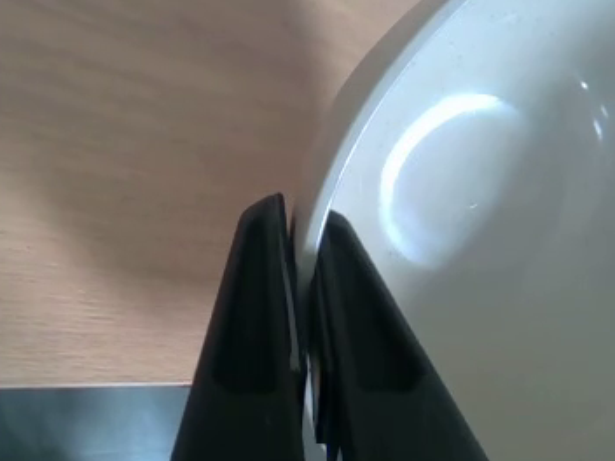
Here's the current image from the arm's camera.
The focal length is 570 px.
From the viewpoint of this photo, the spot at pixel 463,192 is 0.18 m away.
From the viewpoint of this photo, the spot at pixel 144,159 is 0.17 m away.
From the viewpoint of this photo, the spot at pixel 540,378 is 0.18 m away.
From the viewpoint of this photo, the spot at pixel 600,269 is 0.19 m away.
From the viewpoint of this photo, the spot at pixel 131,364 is 0.15 m away.
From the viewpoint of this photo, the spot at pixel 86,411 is 0.86 m away.
